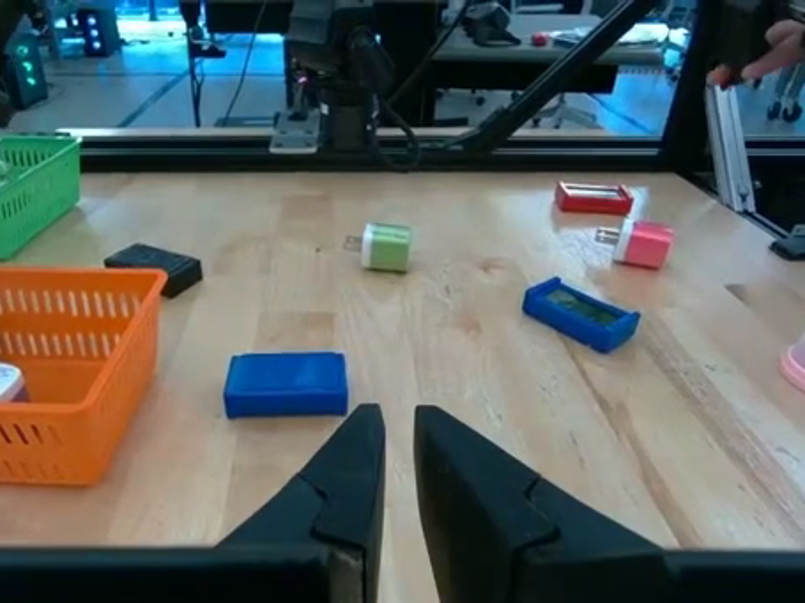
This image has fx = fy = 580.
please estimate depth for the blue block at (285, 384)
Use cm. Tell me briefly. Measured from the camera, the blue block at (285, 384) is 28.7 cm away.
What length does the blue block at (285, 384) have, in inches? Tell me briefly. Measured end to end, the blue block at (285, 384) is approximately 2.4 in.
